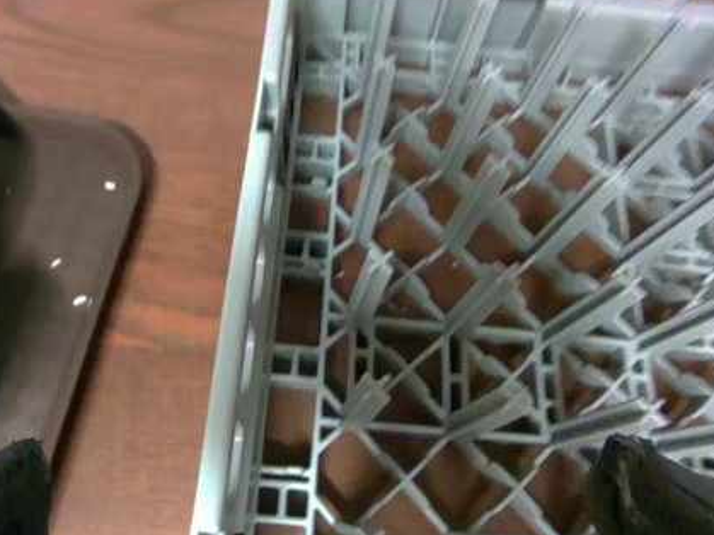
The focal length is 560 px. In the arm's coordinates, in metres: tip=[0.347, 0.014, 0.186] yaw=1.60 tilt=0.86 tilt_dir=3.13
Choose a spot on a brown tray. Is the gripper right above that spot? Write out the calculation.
Brown tray: at (12, 304)
Where the gripper would land: (296, 520)
Offset right in the image: about -0.158 m
Offset up in the image: about 0.108 m
Image right, in the arm's axes = (cos(yaw), sin(yaw)) = (cos(1.60), sin(1.60)) = (-0.029, 1.000)
Image up, in the arm's axes = (-sin(yaw), cos(yaw)) = (-1.000, -0.029)
Move = offset right * image right + offset up * image up = -0.158 * (-0.029, 1.000) + 0.108 * (-1.000, -0.029) = (-0.103, -0.161) m
Target = tip + move = (0.347, 0.014) + (-0.103, -0.161) = (0.244, -0.147) m
Length of the move = sqrt((-0.103)^2 + (-0.161)^2) = 0.191 m
Lined up (within 0.02 m)? 0.191 >= 0.02, so no
